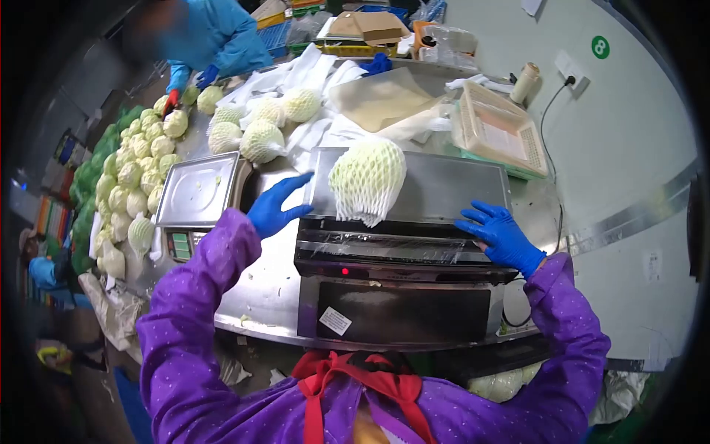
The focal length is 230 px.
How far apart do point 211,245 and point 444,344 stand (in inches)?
20.06

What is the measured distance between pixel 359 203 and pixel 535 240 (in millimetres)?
642

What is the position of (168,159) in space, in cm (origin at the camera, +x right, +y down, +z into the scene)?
(-72.0, -24.5, 61.9)

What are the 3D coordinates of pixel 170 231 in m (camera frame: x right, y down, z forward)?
(-0.620, 0.025, 0.565)

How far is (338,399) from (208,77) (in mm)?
1160

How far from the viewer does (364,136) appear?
61.5cm

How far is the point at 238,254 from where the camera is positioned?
0.996ft

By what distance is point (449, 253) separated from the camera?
424 mm

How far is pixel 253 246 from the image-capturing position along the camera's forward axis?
32.4 cm

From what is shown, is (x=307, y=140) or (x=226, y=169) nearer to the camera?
(x=226, y=169)

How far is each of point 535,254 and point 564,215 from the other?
57.4 cm

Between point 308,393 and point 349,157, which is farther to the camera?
point 349,157

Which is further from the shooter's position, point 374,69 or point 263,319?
point 374,69

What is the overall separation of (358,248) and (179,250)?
1.981ft

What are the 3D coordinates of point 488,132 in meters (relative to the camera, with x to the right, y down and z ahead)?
(0.430, -0.299, 0.613)

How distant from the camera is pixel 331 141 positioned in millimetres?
711

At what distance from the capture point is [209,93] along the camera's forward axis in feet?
2.33

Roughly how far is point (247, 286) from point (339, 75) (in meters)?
0.82

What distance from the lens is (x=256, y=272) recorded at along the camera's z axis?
0.60 metres

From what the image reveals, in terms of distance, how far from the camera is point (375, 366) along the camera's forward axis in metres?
0.38

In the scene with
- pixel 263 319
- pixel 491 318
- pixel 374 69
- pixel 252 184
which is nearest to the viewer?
pixel 491 318

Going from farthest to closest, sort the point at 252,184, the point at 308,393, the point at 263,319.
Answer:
the point at 252,184 > the point at 263,319 > the point at 308,393

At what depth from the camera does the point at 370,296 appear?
1.532 ft
